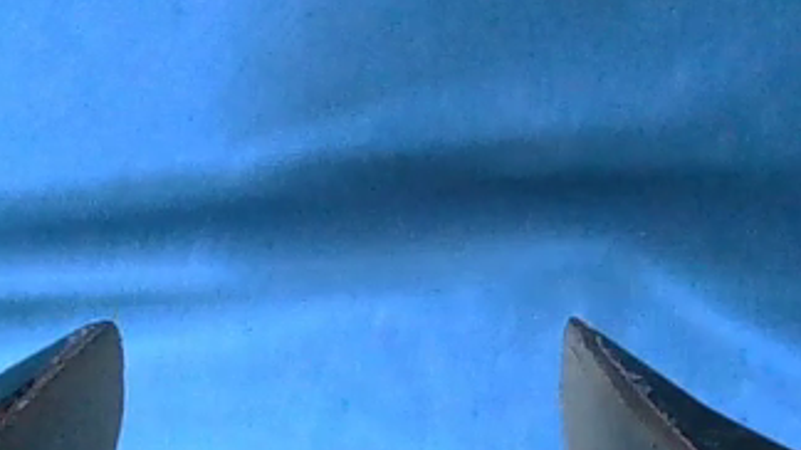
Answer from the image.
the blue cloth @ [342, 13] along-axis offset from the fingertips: 0.04 m
